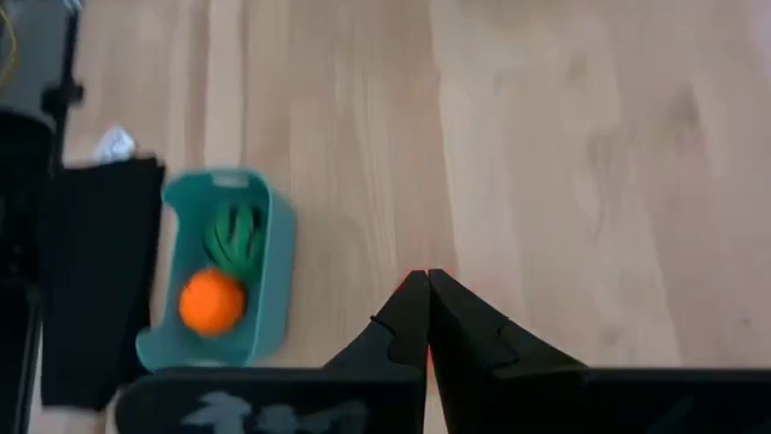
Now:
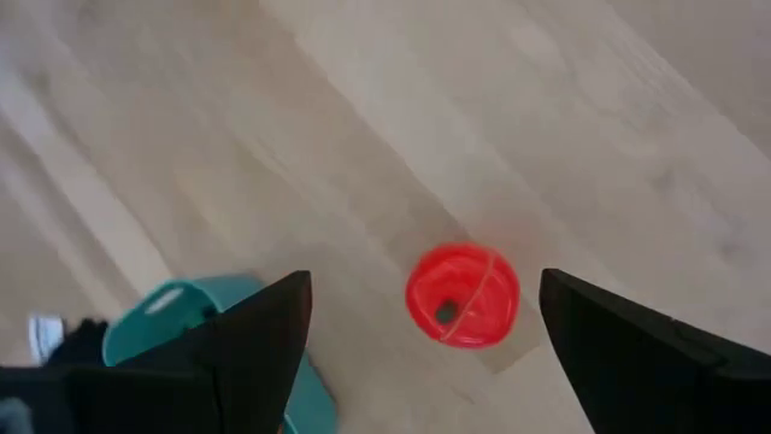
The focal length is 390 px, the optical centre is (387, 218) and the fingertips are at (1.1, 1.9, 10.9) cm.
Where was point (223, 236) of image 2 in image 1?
[294, 164]
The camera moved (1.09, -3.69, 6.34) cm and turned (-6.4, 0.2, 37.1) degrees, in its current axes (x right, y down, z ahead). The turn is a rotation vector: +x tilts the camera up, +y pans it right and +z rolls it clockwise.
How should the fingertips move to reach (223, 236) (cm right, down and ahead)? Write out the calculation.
In image 1: (294, 164)
Lens distortion: small
Corrected for the turn = (294, 164) rotated by (6.4, -0.2, -37.1) degrees = (264, 191)
Shift in y = 191 - 236 = -45 px
Pixels from centre = 191 - 218 = -27 px
Depth = (focal length * move down - pixels from centre * move ahead) / shift = (390 * (-3.69) - (-27) * 6.34) / (-45) = (-1439.1 - (-171.18)) / (-45) = -1267.92 / (-45) = 28.2 cm
Right of the camera = (x - centre x) * depth / focal length = (223 - 387) * 28.2 / 390 = -11.9 cm
Down from the camera = (y - centre y) * depth / focal length = (236 - 218) * 28.2 / 390 = 1.3 cm
From the fingertips = (right, down, depth) - fingertips = (-11.9, 1.3, 28.2) - (1.1, 1.9, 10.9) = (-13.0, -0.6, 17.3) cm
Between the fingers? no
